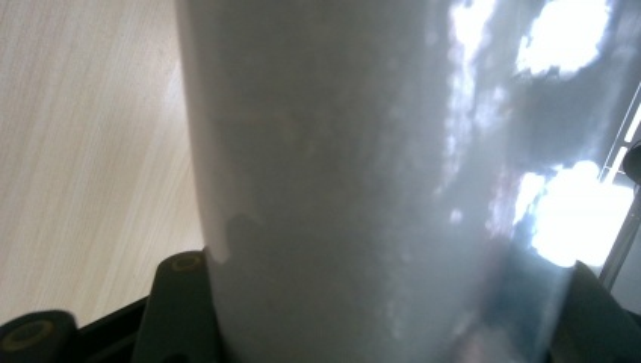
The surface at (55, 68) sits 14.6 cm from the camera.
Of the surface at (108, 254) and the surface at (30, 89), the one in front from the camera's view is the surface at (30, 89).
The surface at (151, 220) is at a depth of 26.6 cm.
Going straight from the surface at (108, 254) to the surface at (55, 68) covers 13.5 cm.
